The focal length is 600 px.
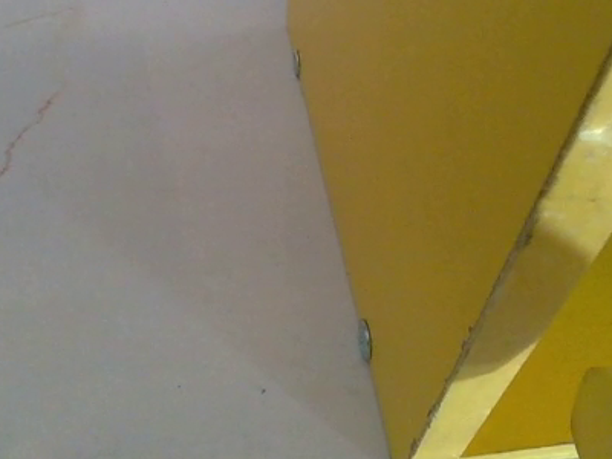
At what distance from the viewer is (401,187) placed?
0.124m

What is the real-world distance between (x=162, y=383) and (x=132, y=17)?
18.4 centimetres

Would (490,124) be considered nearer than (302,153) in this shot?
Yes

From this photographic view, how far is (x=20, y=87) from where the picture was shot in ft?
0.790

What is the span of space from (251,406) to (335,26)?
0.106 metres

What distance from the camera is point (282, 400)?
0.542 ft

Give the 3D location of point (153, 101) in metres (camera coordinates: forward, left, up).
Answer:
(0.238, 0.062, 0.052)

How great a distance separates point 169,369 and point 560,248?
119 mm

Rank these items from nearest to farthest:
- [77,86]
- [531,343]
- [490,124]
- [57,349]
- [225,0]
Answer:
[490,124] < [531,343] < [57,349] < [77,86] < [225,0]

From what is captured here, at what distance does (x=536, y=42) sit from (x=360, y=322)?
120mm

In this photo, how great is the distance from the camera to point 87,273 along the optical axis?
0.613 feet

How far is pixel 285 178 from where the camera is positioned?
21.5 cm

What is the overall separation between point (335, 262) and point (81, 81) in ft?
0.448

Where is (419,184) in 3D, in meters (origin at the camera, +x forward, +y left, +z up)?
(0.113, -0.021, 0.008)

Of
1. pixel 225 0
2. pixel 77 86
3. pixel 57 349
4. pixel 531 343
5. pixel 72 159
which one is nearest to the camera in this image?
pixel 531 343

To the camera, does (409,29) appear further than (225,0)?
No

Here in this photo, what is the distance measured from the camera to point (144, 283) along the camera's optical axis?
0.608 ft

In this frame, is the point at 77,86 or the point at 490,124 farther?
the point at 77,86

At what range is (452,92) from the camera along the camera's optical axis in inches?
3.62

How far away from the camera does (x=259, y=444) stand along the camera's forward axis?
15.7cm

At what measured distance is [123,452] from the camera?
0.507 feet

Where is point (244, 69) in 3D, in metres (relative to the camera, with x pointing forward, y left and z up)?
(0.252, 0.027, 0.069)

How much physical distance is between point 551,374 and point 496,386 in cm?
6.1
